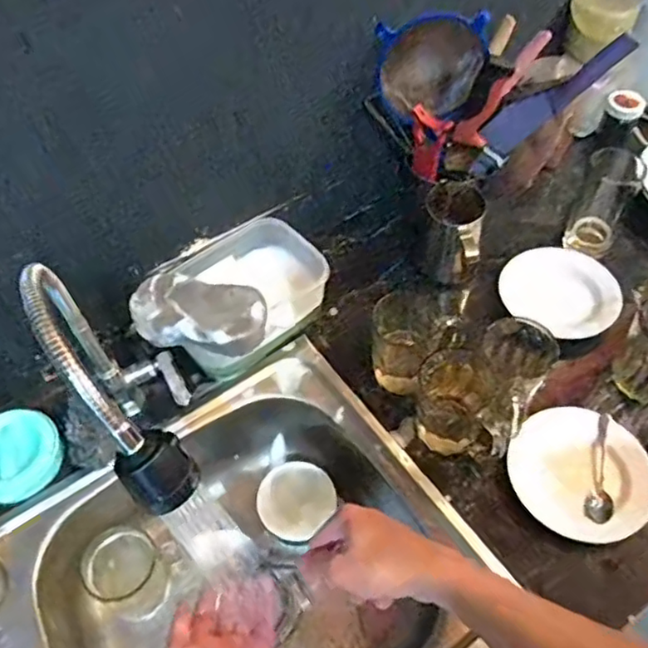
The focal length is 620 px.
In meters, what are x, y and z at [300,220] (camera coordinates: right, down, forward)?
(-0.032, -0.141, 0.842)

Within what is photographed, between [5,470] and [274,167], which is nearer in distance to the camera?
[5,470]

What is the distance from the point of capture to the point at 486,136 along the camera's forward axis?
2.488ft

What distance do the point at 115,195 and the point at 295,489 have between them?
406 millimetres

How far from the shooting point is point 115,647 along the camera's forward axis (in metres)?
0.68

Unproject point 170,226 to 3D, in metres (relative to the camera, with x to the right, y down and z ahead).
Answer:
(-0.190, -0.121, 0.766)

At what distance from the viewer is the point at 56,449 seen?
708mm

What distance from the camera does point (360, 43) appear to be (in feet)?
2.48

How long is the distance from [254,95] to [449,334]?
1.232 ft

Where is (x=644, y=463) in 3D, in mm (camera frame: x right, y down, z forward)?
(340, 148, 656)

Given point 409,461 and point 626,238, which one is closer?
point 409,461

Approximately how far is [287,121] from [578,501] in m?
0.56

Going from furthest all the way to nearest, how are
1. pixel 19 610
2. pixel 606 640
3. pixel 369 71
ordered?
pixel 369 71, pixel 19 610, pixel 606 640

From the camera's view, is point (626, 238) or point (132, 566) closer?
point (132, 566)

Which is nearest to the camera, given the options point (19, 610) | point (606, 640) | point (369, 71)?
point (606, 640)

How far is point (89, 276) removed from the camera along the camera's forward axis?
72.4 centimetres

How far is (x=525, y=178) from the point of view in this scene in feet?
2.69

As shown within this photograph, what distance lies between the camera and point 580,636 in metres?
0.41

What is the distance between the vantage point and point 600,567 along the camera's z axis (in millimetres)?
608

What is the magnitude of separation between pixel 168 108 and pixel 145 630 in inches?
23.68

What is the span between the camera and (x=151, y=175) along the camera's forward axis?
0.73 m

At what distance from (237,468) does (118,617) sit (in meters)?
0.22

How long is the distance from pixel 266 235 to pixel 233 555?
42.0cm
